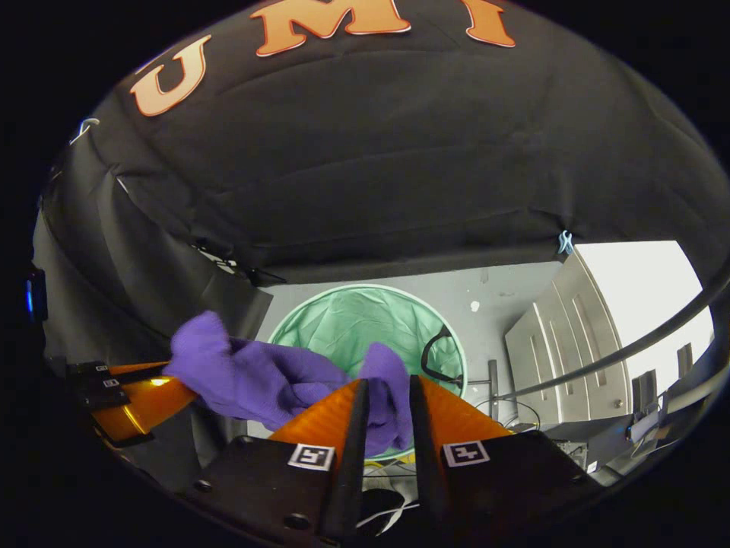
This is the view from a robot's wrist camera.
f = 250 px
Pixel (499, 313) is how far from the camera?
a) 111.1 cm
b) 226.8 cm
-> a)
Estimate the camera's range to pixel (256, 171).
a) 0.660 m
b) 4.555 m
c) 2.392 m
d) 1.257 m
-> a)
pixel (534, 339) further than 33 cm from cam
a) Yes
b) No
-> a)
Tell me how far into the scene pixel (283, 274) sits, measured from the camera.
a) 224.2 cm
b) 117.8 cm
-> b)
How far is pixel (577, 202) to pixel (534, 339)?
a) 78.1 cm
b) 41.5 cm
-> a)
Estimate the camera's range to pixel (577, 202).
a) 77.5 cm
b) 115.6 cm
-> a)
